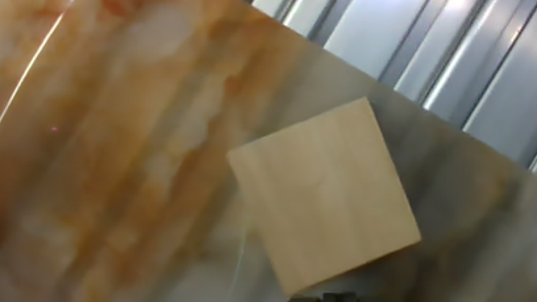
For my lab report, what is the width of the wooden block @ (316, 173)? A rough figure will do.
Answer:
Probably around 6 centimeters.
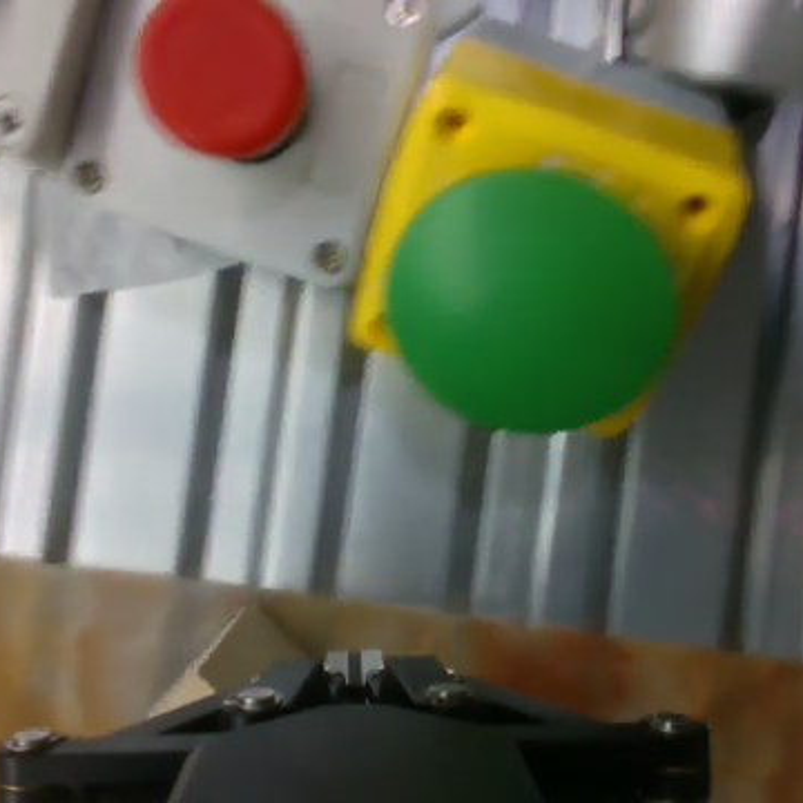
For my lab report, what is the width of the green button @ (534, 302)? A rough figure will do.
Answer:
Probably around 6 centimeters.
